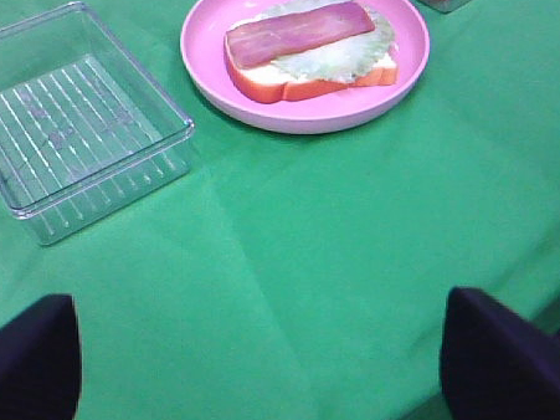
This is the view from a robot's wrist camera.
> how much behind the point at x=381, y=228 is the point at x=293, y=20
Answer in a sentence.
The additional distance from the camera to the point at x=293, y=20, beyond the point at x=381, y=228, is 0.090 m.
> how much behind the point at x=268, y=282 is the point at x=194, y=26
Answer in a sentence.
The additional distance from the camera to the point at x=194, y=26, beyond the point at x=268, y=282, is 0.125 m.
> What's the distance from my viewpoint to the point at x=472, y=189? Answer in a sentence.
The distance from the camera to the point at x=472, y=189 is 0.457 m.
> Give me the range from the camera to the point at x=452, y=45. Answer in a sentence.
In camera coordinates, the point at x=452, y=45 has a depth of 0.556 m.
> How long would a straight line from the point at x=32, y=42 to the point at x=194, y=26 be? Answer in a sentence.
The point at x=32, y=42 and the point at x=194, y=26 are 0.138 m apart.
